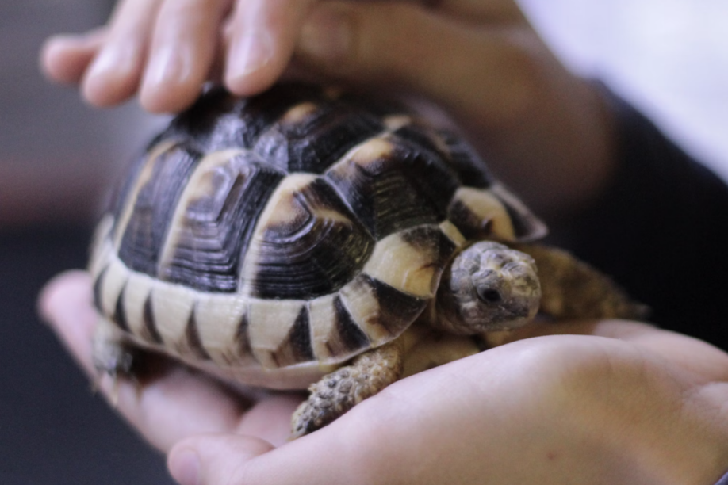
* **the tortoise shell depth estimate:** 243 mm.
